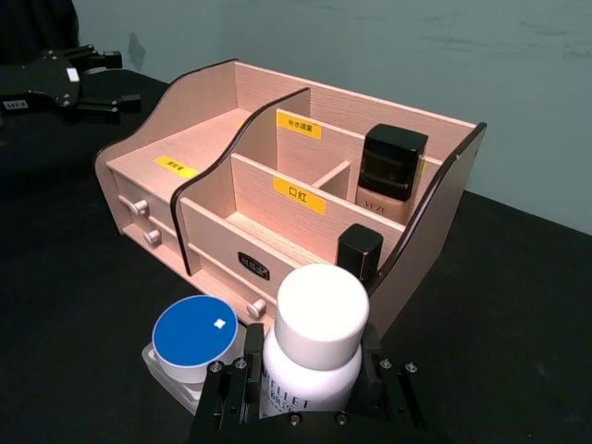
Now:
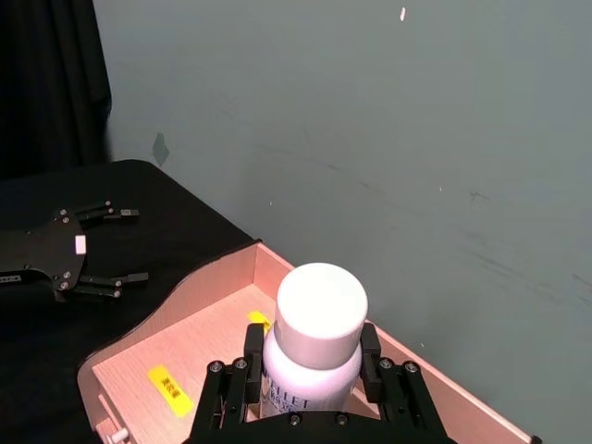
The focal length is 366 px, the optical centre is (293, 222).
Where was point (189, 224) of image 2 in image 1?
hidden
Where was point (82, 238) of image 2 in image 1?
[73, 70]
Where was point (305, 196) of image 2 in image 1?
[278, 43]
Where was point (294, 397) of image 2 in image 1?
moved
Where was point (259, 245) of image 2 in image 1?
[236, 63]
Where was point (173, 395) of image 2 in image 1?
[178, 169]
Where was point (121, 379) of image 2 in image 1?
[132, 166]
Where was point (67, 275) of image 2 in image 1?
[66, 95]
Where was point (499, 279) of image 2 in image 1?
[459, 56]
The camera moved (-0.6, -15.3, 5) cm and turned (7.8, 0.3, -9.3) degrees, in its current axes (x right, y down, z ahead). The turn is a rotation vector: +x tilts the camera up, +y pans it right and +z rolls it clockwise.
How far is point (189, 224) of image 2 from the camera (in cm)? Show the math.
In image 1: hidden, so can't triangulate
Depth by eye ≈ 63.1 cm
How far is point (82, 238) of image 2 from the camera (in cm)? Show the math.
In image 1: (73, 70)
Lens distortion: small
With the camera's turn undone = (73, 70) rotated by (-7.8, -0.3, 9.3) degrees = (104, 94)
Parallax in y = 94 - 238 = -144 px
Pixels from centre = 94 - 222 = -128 px
Depth = (focal length × move down - pixels from centre × move ahead) / parallax = (366 × (-15.3) - (-128) × 5) / (-144) = (-5599.8 - (-640)) / (-144) = -4959.8 / (-144) = 34.4 cm
